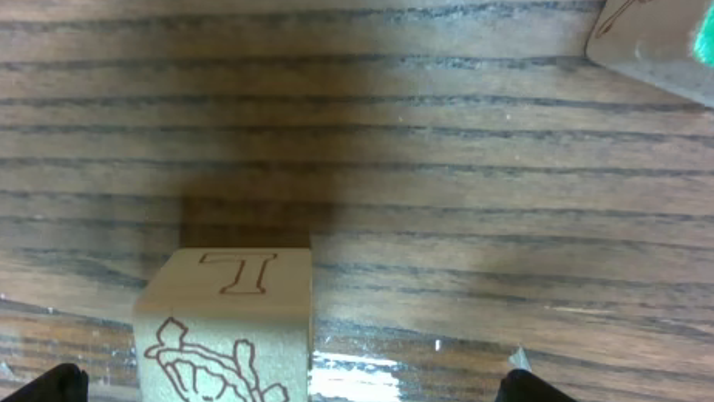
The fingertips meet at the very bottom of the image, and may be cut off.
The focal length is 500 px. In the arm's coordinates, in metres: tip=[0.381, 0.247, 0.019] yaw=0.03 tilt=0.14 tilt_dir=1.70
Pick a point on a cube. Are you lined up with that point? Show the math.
Cube: pixel (224, 305)
Spot straight below the gripper: (303, 393)
Error right in the image ≈ -0.012 m
Error up in the image ≈ 0.023 m
Image right, in the arm's axes = (cos(yaw), sin(yaw)) = (cos(0.03), sin(0.03)) = (1.000, 0.030)
Image up, in the arm's axes = (-sin(yaw), cos(yaw)) = (-0.030, 1.000)
Move = error right * image right + error up * image up = -0.012 * (1.000, 0.030) + 0.023 * (-0.030, 1.000) = (-0.013, 0.023) m
Goal = tip + move = (0.381, 0.247) + (-0.013, 0.023) = (0.368, 0.270) m
Length of the move = sqrt((-0.013)^2 + 0.023^2) = 0.026 m
Lined up (within 0.02 m)? 0.026 >= 0.02, so no
